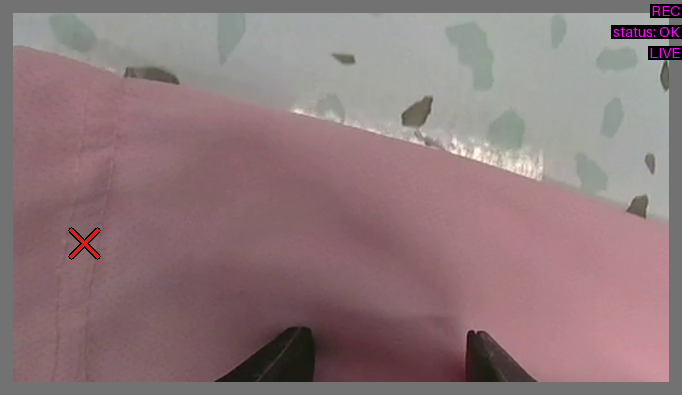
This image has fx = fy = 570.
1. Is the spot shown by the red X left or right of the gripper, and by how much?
left by 6.9 centimeters
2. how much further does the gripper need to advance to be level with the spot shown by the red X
0.7 centimeters
